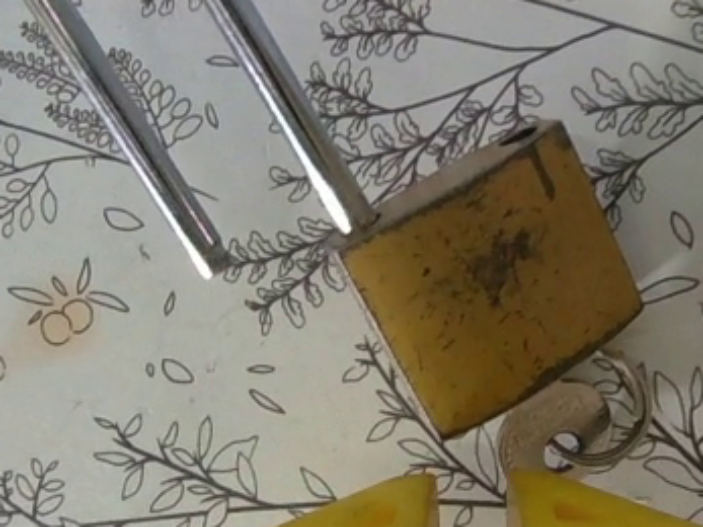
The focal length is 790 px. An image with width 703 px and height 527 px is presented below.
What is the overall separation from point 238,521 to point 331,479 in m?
0.01

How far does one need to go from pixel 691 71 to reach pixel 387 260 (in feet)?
0.16

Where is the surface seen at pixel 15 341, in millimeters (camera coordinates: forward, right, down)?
(126, -49, 11)

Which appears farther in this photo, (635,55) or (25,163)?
(25,163)

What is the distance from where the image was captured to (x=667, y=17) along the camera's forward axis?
0.321 ft

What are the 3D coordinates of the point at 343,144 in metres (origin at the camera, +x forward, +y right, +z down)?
(0.111, -0.001, -0.017)

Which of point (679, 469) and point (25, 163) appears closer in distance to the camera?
point (679, 469)

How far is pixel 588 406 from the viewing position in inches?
3.93

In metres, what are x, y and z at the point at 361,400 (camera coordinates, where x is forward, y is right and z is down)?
(0.110, 0.002, 0.018)

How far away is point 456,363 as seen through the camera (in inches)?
3.30

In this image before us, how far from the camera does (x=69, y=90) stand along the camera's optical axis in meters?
0.12

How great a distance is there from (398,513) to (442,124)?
5.1 cm

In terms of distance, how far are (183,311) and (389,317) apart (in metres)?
0.04

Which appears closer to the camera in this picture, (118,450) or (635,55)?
(635,55)

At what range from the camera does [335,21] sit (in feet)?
0.37

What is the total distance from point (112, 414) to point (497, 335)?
6.3cm

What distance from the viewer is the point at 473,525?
0.10 meters

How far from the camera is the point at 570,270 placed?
3.32 inches

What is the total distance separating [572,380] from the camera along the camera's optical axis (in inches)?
3.96

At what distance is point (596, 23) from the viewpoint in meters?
0.10
